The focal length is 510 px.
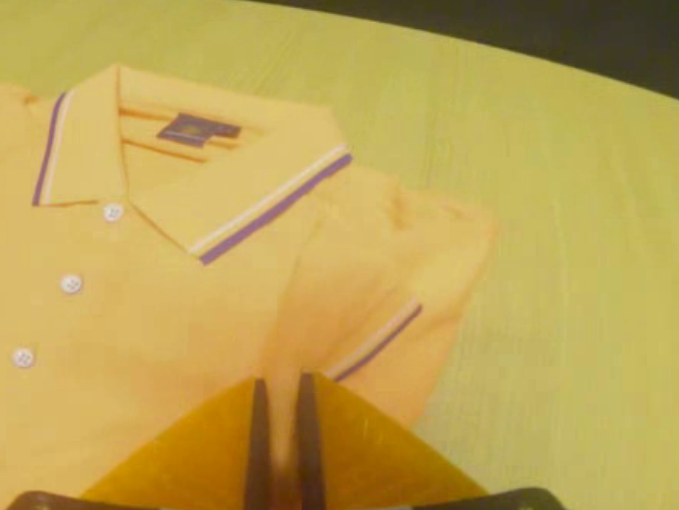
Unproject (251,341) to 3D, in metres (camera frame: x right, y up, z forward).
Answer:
(-0.033, -0.039, 0.188)

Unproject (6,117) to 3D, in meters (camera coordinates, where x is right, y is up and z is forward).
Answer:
(-0.199, 0.086, 0.235)

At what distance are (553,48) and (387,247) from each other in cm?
29.8

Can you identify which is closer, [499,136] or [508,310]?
[508,310]

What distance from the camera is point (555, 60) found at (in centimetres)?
37.6

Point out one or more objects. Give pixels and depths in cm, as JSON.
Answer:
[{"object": "wooden table", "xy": [616, 282], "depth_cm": 21.5}, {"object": "collar", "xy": [193, 157], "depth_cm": 23.9}]

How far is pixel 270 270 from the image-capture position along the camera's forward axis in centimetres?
21.0

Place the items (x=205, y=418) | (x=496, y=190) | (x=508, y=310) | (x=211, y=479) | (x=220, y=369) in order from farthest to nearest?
(x=496, y=190), (x=508, y=310), (x=220, y=369), (x=205, y=418), (x=211, y=479)

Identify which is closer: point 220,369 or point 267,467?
point 267,467

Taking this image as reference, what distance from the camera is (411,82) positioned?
1.006 feet

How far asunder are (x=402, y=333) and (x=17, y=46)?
367 mm

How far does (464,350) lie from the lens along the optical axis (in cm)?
18.9

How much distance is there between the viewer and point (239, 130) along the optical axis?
0.846ft

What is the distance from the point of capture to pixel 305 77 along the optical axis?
298mm

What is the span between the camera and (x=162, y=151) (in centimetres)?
23.9

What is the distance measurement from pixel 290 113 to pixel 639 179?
0.737ft

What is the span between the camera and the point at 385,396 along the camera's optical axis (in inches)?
6.81

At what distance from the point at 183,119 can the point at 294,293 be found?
137mm
